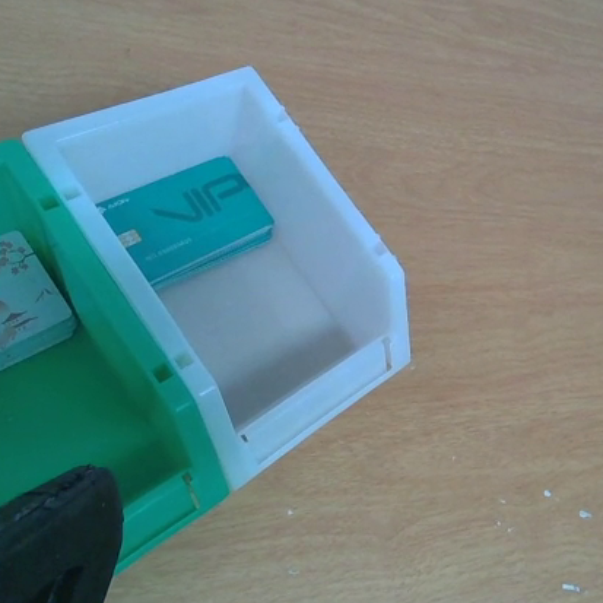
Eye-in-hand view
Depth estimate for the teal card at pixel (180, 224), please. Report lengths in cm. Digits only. 32
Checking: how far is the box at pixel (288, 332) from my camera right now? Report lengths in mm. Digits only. 340
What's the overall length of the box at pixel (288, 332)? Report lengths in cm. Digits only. 18
